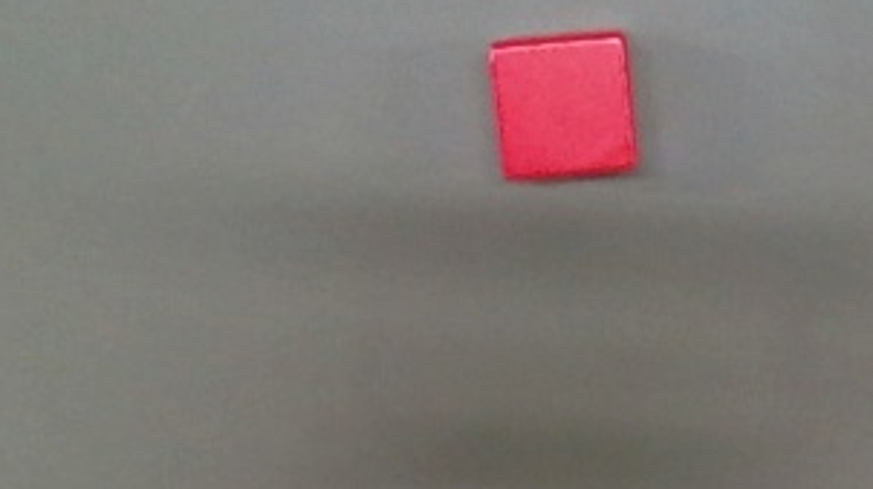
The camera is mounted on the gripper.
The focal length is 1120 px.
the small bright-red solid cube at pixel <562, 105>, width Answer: 5.1 centimeters
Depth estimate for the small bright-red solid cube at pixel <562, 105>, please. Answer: 40.6 centimeters
